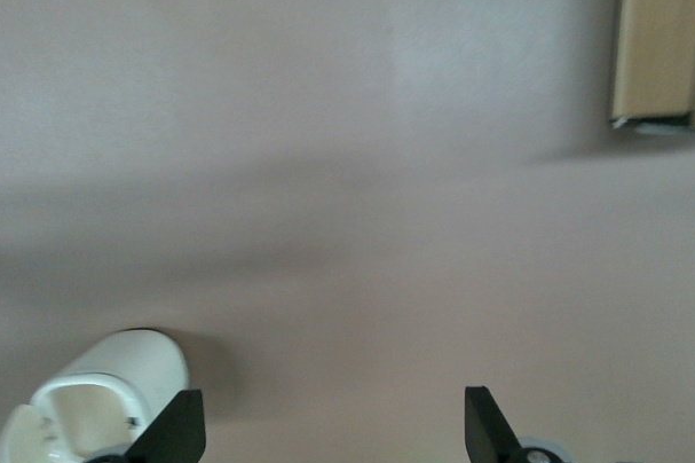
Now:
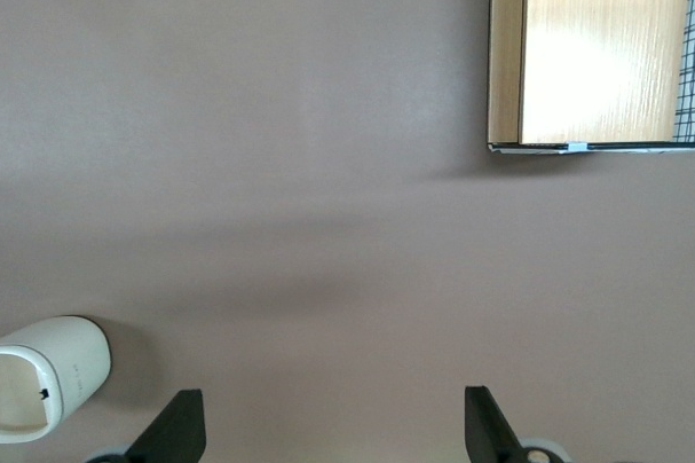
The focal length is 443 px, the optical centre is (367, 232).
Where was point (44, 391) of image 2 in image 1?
[131, 420]
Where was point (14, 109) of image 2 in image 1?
[57, 99]
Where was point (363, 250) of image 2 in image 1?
[464, 244]
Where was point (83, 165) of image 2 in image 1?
[141, 161]
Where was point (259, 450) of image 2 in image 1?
[348, 456]
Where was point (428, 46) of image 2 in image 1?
[546, 4]
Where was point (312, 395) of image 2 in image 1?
[404, 399]
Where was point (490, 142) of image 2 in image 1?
[615, 118]
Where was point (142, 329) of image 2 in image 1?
[218, 338]
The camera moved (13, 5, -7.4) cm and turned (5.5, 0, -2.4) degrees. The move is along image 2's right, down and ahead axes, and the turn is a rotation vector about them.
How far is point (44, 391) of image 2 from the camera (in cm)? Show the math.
Match in image 1: (131, 420)
Lens distortion: small
Corrected for the turn = (131, 420) rotated by (-5.5, 0, 2.4) degrees = (111, 462)
Parallax in y = 462 - 391 = 71 px
Pixels from centre = 462 - 232 = 230 px
Depth = (focal length · move down - pixels from centre · move ahead) / parallax = (443 · 5 - 230 · (-7.4)) / 71 = (2215 - (-1702)) / 71 = 3917 / 71 = 55.2 cm
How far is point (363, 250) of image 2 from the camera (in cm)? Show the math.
Match in image 1: (464, 244)
Lens distortion: small
Corrected for the turn = (464, 244) rotated by (-5.5, 0, 2.4) degrees = (463, 291)
Parallax in x = 463 - 363 = 100 px
Pixels from centre = 463 - 367 = 96 px
Depth = (focal length · move right - pixels from centre · move ahead) / parallax = (443 · 13 - 96 · (-7.4)) / 100 = (5759 - (-710.4)) / 100 = 6469.4 / 100 = 64.7 cm
